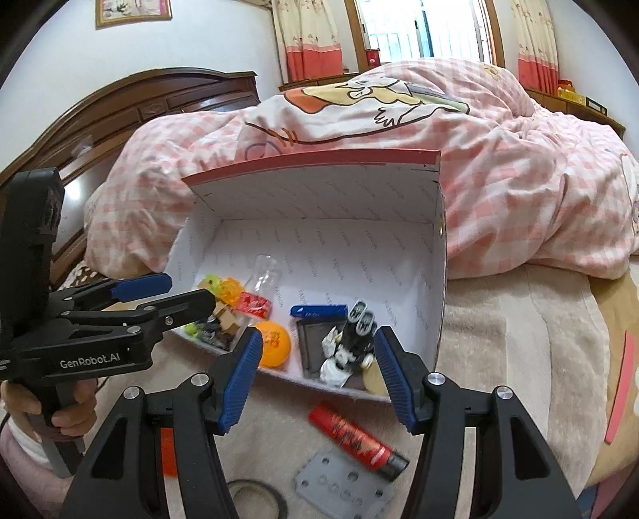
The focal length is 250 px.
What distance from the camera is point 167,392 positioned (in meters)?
0.07

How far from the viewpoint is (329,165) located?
0.625 ft

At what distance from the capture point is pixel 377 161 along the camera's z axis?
171 mm

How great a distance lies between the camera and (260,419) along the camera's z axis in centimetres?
16.9

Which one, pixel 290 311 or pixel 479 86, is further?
pixel 479 86

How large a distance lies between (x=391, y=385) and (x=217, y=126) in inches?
17.88

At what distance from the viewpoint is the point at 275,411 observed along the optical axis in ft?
0.57

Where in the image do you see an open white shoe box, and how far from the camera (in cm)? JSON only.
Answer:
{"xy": [399, 247], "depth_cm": 22.0}

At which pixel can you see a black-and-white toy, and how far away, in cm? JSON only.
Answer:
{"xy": [352, 339], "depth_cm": 16.2}

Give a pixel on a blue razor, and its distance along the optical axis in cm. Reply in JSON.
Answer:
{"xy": [317, 310], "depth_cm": 20.4}

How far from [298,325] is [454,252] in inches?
6.09

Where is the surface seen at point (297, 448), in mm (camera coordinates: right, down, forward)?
(-17, 134, 147)

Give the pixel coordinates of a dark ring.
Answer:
[256, 499]

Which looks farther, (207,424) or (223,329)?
(223,329)

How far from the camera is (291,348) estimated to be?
20.5 centimetres

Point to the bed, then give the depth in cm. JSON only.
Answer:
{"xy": [519, 331], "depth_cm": 16.8}

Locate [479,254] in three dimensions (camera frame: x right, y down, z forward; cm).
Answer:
(15.2, -1.3, 19.9)

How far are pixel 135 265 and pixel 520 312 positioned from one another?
54.2 cm

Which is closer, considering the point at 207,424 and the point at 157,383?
the point at 207,424

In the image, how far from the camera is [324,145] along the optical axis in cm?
23.9

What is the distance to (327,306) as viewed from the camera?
0.676 feet

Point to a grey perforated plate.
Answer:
(340, 488)

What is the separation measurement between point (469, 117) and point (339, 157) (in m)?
0.16
